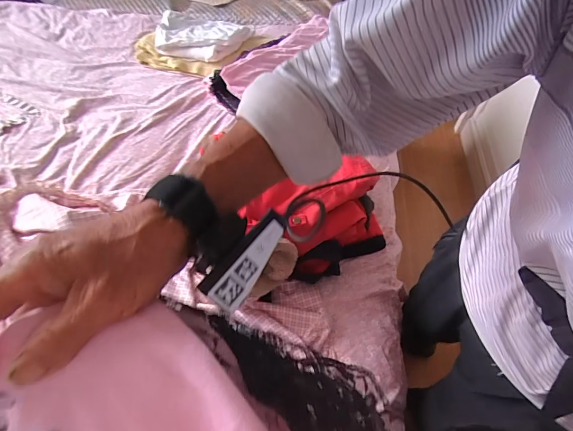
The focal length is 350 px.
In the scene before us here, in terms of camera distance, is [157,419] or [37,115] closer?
[157,419]

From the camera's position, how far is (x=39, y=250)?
0.613 feet

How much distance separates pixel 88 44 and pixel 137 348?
1.27 m

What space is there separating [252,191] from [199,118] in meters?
0.84

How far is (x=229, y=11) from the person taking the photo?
167.0cm

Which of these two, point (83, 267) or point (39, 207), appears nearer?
point (83, 267)

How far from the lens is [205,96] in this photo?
1.07 meters

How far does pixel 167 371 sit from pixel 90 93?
42.64 inches

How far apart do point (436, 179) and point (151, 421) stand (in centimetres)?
140.5

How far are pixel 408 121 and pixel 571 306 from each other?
0.20 m

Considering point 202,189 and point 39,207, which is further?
point 39,207

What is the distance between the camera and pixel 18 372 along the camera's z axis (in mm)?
179

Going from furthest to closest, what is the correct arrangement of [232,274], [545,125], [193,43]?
[193,43]
[545,125]
[232,274]

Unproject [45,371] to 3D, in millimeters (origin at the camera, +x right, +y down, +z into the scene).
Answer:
(-125, 81, 183)

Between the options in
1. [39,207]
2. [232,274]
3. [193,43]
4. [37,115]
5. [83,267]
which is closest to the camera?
[83,267]

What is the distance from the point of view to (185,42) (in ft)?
3.55

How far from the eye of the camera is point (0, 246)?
0.70 metres

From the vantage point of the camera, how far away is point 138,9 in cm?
161.8

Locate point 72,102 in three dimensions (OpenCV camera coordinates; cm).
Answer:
(-60.8, -31.9, 100.7)

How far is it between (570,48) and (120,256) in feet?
0.95

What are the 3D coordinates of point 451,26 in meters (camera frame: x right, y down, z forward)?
(0.104, -0.119, 0.224)

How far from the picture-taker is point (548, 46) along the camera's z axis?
0.22 meters

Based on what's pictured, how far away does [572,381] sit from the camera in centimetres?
32.5
